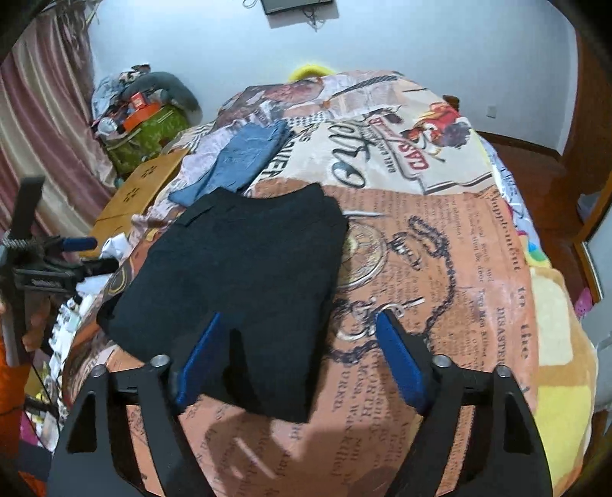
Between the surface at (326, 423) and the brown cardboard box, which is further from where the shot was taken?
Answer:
brown cardboard box
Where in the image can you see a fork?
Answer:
not in the image
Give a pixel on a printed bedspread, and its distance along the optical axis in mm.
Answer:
(440, 248), 265 millimetres
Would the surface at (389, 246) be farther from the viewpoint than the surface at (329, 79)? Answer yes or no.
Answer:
no
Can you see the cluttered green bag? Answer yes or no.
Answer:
yes
